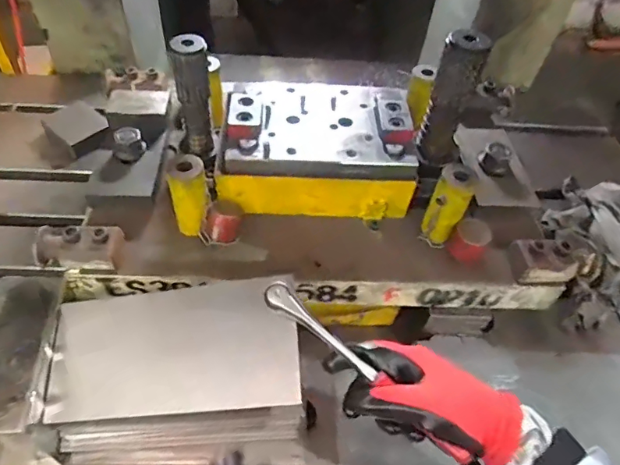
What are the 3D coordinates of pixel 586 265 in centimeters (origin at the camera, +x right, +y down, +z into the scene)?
(31.6, 3.8, 56.2)

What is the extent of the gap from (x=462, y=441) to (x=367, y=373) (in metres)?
0.087

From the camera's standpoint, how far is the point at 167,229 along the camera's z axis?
57.5 centimetres

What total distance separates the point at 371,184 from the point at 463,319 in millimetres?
209

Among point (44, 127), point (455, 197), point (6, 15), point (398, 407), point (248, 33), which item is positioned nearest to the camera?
point (398, 407)

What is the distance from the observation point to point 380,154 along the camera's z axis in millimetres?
562

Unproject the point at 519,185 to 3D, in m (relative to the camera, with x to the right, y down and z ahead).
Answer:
(0.281, -0.063, 0.654)

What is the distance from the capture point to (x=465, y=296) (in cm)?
58.3

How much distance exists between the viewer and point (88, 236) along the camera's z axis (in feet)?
1.667

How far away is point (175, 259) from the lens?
54.8 centimetres

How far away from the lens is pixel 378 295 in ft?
1.858

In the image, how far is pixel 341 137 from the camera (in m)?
0.582

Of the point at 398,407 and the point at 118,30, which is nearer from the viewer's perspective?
the point at 398,407

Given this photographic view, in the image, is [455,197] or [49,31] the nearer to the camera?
[455,197]

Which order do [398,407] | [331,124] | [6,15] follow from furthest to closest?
[6,15], [331,124], [398,407]

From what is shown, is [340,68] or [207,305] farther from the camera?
[340,68]

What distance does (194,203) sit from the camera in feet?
1.742

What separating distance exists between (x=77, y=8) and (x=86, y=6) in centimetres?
2.0

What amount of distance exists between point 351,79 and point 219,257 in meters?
1.049

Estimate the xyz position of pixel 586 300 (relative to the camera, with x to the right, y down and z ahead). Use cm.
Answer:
(39.7, 9.8, 70.6)

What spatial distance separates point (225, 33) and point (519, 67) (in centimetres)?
166.9

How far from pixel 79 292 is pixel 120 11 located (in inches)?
24.27

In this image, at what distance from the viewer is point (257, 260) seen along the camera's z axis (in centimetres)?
56.7
